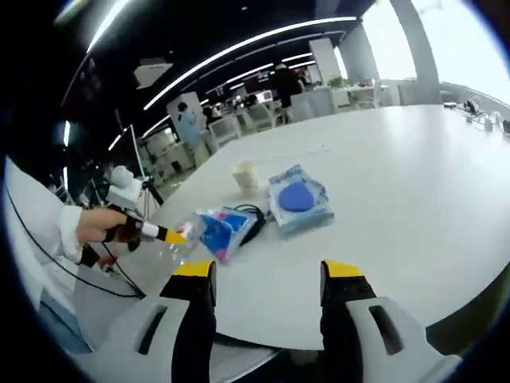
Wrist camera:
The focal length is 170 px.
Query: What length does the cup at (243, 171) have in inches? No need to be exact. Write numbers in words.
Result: Four inches
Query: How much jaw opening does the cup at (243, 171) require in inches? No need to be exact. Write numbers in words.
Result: Two inches
